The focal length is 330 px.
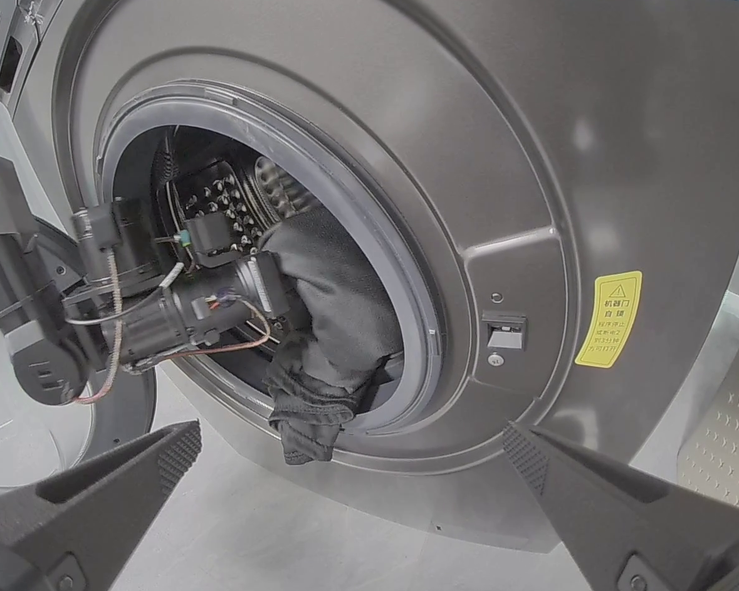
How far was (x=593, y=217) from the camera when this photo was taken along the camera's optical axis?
10.3 centimetres

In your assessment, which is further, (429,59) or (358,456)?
(358,456)

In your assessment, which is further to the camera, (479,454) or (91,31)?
(479,454)

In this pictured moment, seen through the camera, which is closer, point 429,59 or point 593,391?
point 429,59

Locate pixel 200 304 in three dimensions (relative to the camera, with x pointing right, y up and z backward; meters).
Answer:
(-0.116, -0.008, -0.207)

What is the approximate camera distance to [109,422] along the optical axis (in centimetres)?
32.1

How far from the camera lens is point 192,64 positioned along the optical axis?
0.124m

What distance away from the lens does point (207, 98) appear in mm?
131

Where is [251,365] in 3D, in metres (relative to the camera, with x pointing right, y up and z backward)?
(-0.142, -0.088, -0.380)

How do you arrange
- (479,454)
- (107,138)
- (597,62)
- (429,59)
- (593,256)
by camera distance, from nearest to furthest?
(597,62) → (429,59) → (593,256) → (107,138) → (479,454)

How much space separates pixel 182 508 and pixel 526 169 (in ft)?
2.690

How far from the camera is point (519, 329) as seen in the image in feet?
0.505

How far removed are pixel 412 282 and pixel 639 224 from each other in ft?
0.327

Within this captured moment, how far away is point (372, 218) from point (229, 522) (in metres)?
0.678

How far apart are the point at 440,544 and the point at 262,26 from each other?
0.634 metres

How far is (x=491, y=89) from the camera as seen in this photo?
9.1 centimetres

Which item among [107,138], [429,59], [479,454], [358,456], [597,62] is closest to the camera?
[597,62]

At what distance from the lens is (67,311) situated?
18.2 cm

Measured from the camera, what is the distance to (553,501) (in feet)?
0.243

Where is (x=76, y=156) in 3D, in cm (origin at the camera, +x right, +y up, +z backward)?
(-27.1, 12.3, -21.3)

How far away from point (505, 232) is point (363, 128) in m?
0.072

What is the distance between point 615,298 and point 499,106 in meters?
0.089

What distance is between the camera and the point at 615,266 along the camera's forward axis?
0.110 metres
